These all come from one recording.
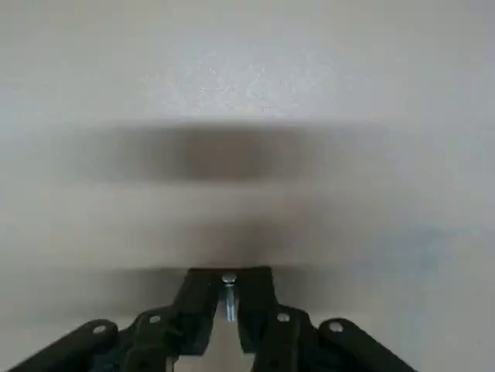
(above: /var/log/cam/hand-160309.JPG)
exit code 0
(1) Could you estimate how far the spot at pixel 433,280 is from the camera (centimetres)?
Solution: Maybe 16.9 centimeters.
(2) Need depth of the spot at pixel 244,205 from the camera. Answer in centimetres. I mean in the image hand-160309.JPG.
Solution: Around 15.9 centimeters.
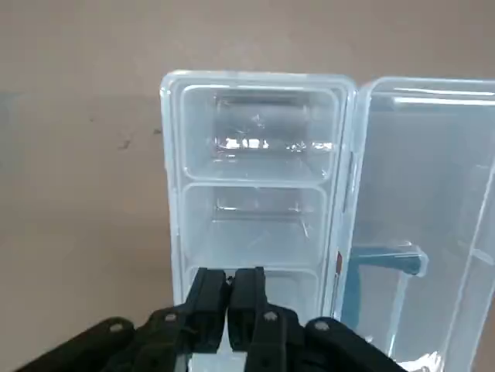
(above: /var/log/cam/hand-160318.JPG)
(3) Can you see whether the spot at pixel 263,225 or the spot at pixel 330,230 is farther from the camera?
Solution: The spot at pixel 263,225 is more distant.
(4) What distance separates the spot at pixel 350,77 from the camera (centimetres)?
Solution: 25.1 centimeters, roughly.
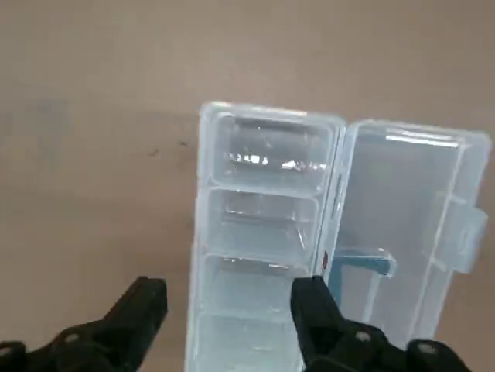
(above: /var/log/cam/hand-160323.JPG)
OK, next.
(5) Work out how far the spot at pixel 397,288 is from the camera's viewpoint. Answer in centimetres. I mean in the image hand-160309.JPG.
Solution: That's 17.0 centimeters.
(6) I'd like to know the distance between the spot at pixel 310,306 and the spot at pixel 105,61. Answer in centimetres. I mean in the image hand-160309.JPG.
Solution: Best guess: 16.8 centimeters.
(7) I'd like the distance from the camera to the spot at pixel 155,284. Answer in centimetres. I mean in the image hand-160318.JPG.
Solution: Depth: 31.6 centimeters.
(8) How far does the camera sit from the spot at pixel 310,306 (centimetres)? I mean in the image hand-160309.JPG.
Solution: 17.1 centimeters, roughly.
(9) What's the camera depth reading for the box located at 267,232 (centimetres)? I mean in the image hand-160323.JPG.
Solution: 32.0 centimeters, roughly.
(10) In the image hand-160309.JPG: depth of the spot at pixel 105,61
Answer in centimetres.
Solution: The depth is 14.3 centimeters.
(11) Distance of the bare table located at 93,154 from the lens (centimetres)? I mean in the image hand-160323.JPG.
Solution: It's about 33.5 centimeters away.
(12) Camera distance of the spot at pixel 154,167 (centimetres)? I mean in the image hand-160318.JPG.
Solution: 28.2 centimeters from the camera.
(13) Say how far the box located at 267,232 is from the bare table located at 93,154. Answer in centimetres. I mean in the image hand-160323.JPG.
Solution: Looks like 21.3 centimeters.
